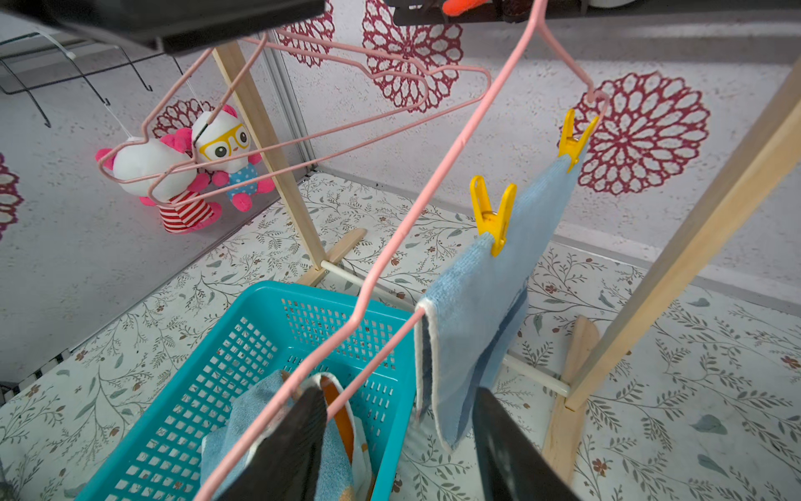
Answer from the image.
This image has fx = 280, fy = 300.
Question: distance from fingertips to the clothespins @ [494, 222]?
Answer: 13.6 cm

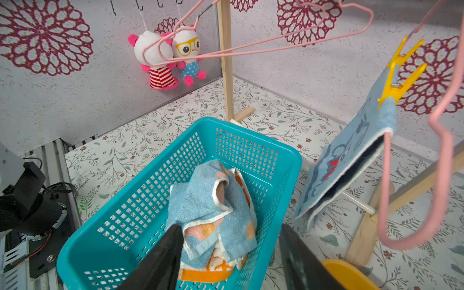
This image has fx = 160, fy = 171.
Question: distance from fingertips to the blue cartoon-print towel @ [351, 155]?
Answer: 17.6 cm

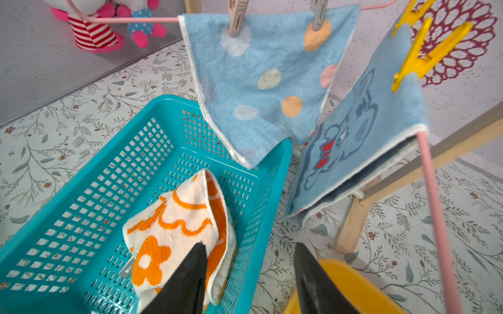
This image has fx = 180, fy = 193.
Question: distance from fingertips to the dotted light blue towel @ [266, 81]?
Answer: 27.2 cm

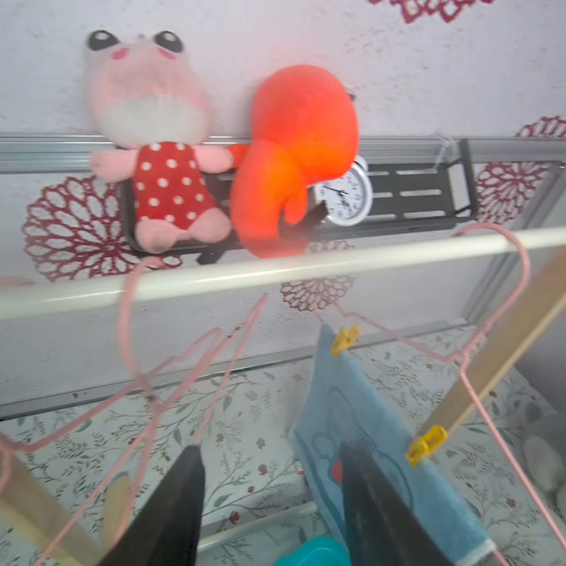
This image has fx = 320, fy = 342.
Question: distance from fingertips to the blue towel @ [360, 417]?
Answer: 32.7 cm

